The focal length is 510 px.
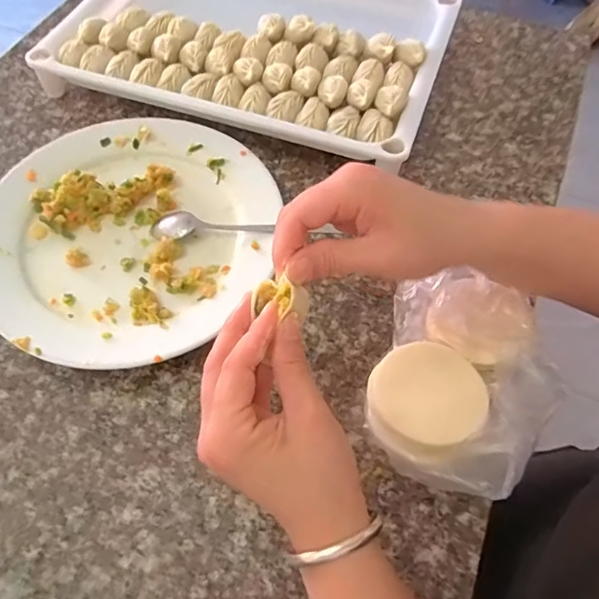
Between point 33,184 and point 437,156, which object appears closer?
point 33,184

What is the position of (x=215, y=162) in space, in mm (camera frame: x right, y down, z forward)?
(-76, -123, 453)

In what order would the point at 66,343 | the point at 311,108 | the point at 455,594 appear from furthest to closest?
the point at 311,108 → the point at 66,343 → the point at 455,594

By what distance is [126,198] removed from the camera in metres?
0.42

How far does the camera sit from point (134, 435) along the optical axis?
1.134ft

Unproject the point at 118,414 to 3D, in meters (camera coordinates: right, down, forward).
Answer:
(-0.128, 0.082, 0.352)

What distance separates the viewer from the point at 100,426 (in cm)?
34.7

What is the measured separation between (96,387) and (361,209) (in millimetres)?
231

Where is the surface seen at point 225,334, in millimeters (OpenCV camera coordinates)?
(-40, 19, 274)

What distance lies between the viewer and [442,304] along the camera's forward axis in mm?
337

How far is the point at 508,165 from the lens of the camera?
0.49 m

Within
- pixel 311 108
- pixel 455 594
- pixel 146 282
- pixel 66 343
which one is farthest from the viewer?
pixel 311 108

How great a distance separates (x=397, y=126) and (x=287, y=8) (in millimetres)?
275

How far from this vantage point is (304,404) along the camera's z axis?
0.26m

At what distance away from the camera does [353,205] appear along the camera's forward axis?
0.887ft

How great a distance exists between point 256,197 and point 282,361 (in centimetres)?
20.8

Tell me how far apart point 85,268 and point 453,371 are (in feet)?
0.94

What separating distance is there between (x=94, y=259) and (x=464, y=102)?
1.307 ft

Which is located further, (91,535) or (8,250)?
(8,250)

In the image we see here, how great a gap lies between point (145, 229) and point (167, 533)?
0.767ft

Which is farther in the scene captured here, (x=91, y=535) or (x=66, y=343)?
(x=66, y=343)

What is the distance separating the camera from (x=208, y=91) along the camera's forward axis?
46.8 centimetres

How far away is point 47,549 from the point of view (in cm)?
30.7
